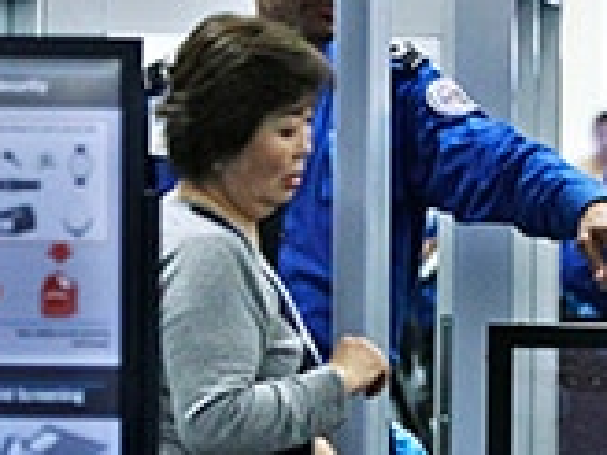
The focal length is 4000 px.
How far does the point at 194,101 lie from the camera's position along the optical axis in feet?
15.9

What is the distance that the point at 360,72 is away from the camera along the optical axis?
485cm

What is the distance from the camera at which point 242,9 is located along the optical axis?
23.5ft

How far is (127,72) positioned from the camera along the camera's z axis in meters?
4.31

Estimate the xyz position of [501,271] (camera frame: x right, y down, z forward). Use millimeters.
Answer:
(316, 71, 6380)

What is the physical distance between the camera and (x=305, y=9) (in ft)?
19.1

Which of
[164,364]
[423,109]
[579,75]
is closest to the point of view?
[164,364]

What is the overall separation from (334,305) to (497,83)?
4.37ft

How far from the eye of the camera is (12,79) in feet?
14.1

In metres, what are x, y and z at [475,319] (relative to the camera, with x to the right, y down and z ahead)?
(0.28, 0.15, 6.39)

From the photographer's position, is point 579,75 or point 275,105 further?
point 579,75

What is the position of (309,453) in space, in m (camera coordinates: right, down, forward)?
(0.01, 0.28, 4.90)

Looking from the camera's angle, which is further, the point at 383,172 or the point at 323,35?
the point at 323,35

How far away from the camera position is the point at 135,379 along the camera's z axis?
434cm

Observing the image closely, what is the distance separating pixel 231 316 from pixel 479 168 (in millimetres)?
1098

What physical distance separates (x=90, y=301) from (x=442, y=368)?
2.23 metres

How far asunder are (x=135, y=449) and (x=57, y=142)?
0.34 metres

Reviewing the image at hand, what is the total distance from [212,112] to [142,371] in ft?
1.87

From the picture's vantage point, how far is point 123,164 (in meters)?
4.33

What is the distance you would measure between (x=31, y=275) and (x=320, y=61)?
666 mm

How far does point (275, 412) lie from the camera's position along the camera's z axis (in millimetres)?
4693

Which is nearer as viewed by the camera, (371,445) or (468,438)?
(371,445)

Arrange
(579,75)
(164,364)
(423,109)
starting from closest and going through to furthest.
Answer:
(164,364), (423,109), (579,75)
